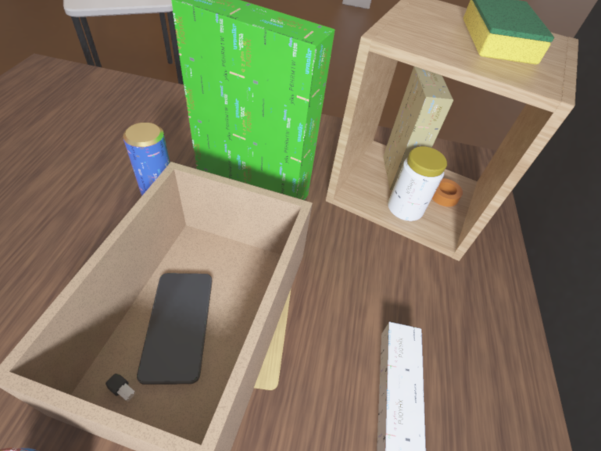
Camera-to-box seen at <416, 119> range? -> ~55.7cm
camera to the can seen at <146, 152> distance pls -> ~51.2cm
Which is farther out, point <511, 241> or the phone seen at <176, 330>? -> Point <511, 241>
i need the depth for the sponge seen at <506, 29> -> ~41.3cm
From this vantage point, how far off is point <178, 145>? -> ~70.9cm
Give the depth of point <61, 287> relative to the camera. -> ~50.3cm
